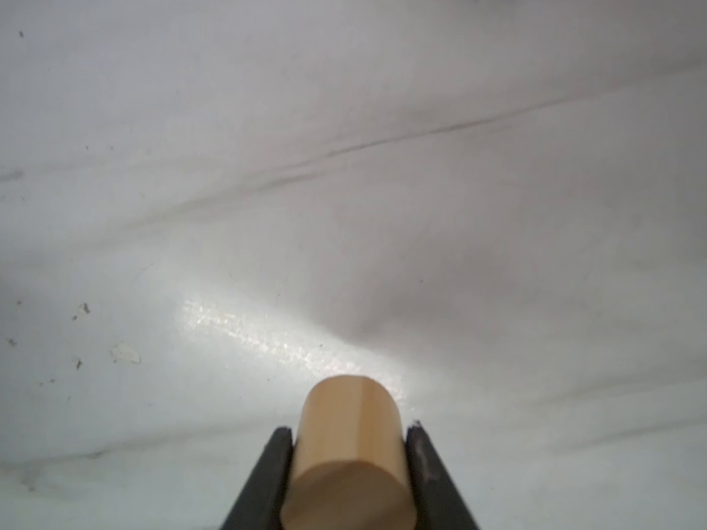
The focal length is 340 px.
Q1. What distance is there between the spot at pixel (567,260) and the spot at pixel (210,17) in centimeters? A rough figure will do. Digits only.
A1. 15

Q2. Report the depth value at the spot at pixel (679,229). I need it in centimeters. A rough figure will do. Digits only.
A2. 13

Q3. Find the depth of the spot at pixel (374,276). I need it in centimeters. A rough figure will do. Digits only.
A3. 13

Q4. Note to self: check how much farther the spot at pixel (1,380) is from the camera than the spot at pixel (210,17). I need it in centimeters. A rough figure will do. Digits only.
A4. 4

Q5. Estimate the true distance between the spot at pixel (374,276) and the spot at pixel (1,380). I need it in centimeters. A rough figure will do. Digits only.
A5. 17

